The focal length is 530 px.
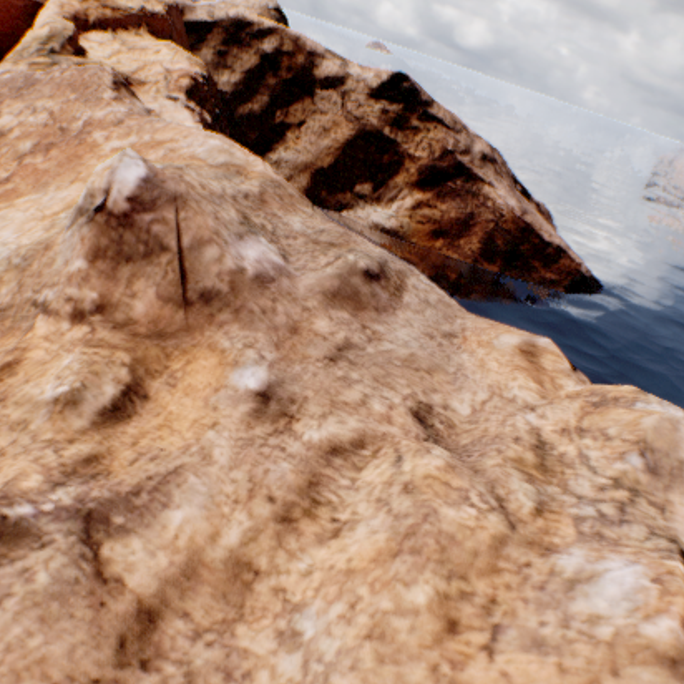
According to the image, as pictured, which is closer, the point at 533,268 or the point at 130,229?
the point at 130,229

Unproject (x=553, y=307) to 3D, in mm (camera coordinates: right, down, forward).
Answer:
(14497, -2170, 37209)

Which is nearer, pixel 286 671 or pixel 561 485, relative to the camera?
pixel 286 671

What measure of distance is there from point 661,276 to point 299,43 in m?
39.2

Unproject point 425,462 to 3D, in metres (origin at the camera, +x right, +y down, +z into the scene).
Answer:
(1.40, 2.02, 8.69)

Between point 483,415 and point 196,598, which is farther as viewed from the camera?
point 483,415

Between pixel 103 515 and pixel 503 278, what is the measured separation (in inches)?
1430

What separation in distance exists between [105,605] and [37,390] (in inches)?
179

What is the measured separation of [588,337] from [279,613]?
32299mm

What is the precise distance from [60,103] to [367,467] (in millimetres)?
15329

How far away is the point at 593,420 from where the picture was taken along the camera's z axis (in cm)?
1021

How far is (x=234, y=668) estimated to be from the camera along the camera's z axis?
6.32 metres

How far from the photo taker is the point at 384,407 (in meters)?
10.2

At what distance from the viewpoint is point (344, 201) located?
41.7 m

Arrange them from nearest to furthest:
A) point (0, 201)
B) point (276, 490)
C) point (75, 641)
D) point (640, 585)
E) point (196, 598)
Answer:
point (75, 641), point (640, 585), point (196, 598), point (276, 490), point (0, 201)

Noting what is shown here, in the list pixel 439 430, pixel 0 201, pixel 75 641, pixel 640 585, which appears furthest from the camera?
pixel 0 201

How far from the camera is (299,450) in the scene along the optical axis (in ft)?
29.8

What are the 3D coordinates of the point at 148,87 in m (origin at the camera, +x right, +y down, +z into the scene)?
(-10.00, -12.95, 29.17)

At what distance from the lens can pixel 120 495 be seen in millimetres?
7838

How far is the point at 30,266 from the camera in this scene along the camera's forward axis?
11.6 meters

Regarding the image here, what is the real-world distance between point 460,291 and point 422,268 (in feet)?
10.8

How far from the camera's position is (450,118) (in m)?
42.0

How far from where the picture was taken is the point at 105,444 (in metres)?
8.73
